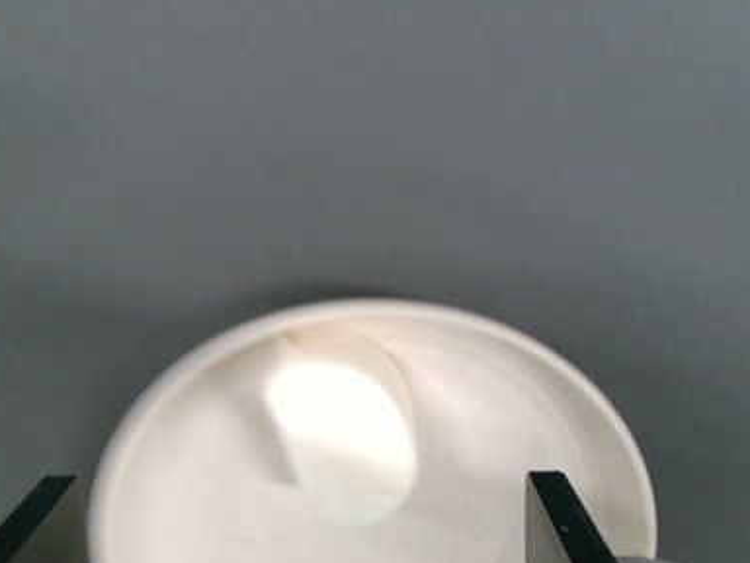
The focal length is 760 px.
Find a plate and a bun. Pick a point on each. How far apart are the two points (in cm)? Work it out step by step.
Plate: at (165, 542), depth ≈ 28.4 cm
Bun: at (346, 434), depth ≈ 28.2 cm
Gap in the image plane ≈ 8.0 cm
Depth gap = 28.4 - 28.2 = 0.2 cm
Straight-line distance = √(gap in the image plane² + depth gap²) = √(8.0² + 0.2²) = 8.0 cm
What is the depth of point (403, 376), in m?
0.28
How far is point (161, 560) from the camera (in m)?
0.28
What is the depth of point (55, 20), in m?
0.25
